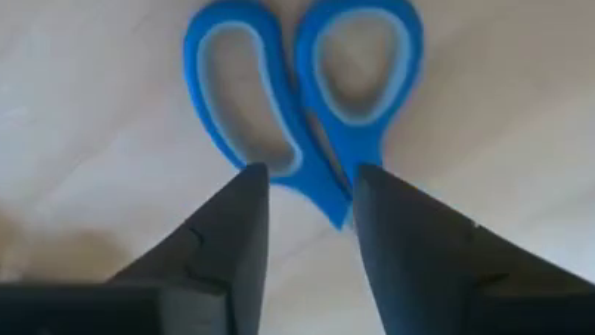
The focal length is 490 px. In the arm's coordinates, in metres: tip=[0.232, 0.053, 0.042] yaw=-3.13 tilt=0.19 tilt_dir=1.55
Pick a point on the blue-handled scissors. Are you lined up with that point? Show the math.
Blue-handled scissors: pixel (303, 90)
Where the gripper would land: (294, 82)
Gap right in the image ≈ 0.003 m
Gap up in the image ≈ -0.003 m
Image right, in the arm's axes = (cos(yaw), sin(yaw)) = (cos(-3.13), sin(-3.13)) = (-1.000, -0.012)
Image up, in the arm's axes = (-sin(yaw), cos(yaw)) = (0.012, -1.000)
Move = gap right * image right + gap up * image up = 0.003 * (-1.000, -0.012) + (-0.003) * (0.012, -1.000) = (-0.003, 0.003) m
New position = tip + move = (0.232, 0.053) + (-0.003, 0.003) = (0.229, 0.056) m
Distance to move = sqrt((-0.003)^2 + 0.003^2) = 0.004 m
Lined up (within 0.02 m)? 0.004 < 0.02, so yes
